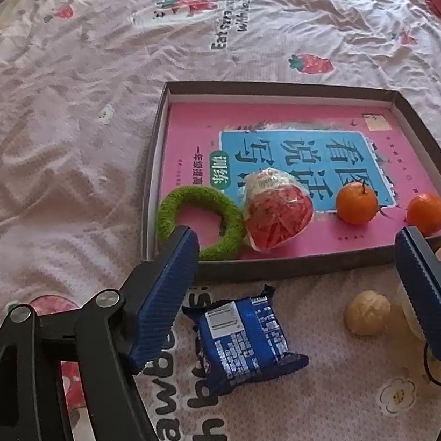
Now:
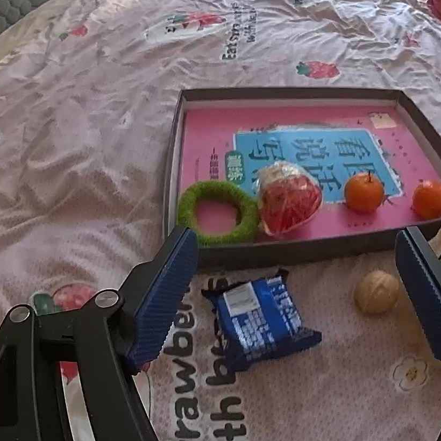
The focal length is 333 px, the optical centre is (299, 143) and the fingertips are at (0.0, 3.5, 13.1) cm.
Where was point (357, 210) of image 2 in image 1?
[349, 222]
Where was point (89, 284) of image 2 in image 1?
[64, 296]
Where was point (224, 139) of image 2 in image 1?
[209, 137]
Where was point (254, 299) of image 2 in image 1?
[238, 321]
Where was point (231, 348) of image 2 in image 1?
[214, 373]
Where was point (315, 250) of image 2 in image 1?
[303, 267]
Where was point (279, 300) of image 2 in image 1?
[264, 323]
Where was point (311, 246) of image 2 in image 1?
[299, 262]
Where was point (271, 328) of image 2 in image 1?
[255, 353]
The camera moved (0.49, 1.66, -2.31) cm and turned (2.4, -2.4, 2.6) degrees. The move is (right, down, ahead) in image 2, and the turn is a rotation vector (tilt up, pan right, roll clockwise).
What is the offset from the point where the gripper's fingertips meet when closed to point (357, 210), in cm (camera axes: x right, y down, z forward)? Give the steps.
Match in image 1: (349, 222)
Lens distortion: small
With the camera's turn undone = (349, 222) rotated by (-2.4, 2.4, -2.6) degrees = (368, 235)
Shift in y = 235 - 210 = 25 px
Pixels from centre = 235 - 143 = 92 px
Depth = (focal length * move down - pixels from centre * move ahead) / shift = (333 * 1.66 - 92 * (-2.31)) / 25 = (552.78 - (-212.52)) / 25 = 765.3 / 25 = 30.6 cm
Right of the camera: about 5.4 cm
Down from the camera: about 6.3 cm
Offset = (right, down, depth) - fingertips = (5.4, 6.3, 30.6) - (0.0, 3.5, 13.1) = (5.4, 2.8, 17.5) cm
Would the fingertips close on that exact spot? no
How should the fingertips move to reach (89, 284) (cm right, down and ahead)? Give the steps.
Match in image 1: (64, 296)
Lens distortion: too large to triangulate
Estimated depth: about 20.1 cm
Right of the camera: about -16.1 cm
Down from the camera: about 10.8 cm
Offset = (right, down, depth) - fingertips = (-16.1, 10.8, 20.1) - (0.0, 3.5, 13.1) = (-16.1, 7.3, 7.0) cm
Would the fingertips close on that exact spot? no
